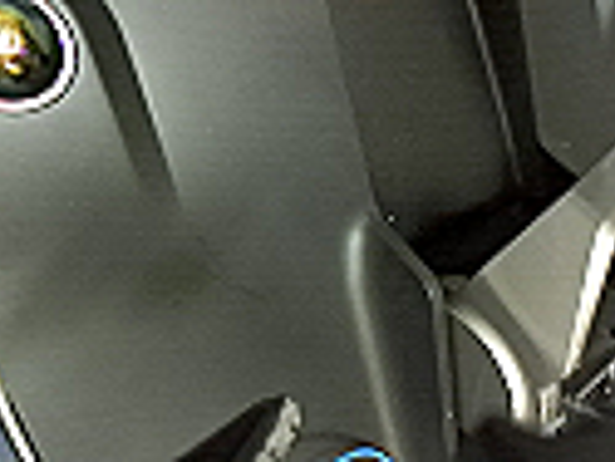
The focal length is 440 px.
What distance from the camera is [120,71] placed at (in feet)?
0.704

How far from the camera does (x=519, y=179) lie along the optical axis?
1.315 ft

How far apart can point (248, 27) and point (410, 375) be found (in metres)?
0.238

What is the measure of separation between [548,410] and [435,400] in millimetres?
71

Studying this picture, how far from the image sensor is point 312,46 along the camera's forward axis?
0.874 feet

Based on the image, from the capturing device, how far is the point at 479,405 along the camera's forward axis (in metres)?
0.279

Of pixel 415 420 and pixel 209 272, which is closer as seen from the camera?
pixel 209 272

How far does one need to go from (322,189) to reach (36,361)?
168 mm

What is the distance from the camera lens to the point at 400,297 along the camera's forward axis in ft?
0.905

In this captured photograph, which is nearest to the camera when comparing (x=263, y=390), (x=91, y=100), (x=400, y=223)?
(x=91, y=100)

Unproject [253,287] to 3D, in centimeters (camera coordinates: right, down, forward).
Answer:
(-3.0, 3.2, 25.3)

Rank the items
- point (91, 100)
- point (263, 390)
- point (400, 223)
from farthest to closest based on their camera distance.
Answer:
point (400, 223)
point (263, 390)
point (91, 100)

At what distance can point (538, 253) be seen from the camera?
0.233 meters

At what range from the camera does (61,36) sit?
19.4 centimetres

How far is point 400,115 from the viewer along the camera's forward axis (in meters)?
0.342

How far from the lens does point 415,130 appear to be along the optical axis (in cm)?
34.8

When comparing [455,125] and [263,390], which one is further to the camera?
[455,125]

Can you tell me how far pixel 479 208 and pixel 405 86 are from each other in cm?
12.8

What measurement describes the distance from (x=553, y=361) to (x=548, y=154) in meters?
0.211

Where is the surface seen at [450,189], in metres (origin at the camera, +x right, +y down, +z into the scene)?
(0.121, -0.036, 0.367)

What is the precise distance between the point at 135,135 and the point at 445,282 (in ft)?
0.671

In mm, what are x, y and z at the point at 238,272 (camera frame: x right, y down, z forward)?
(-38, 23, 249)

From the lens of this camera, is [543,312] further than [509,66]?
No
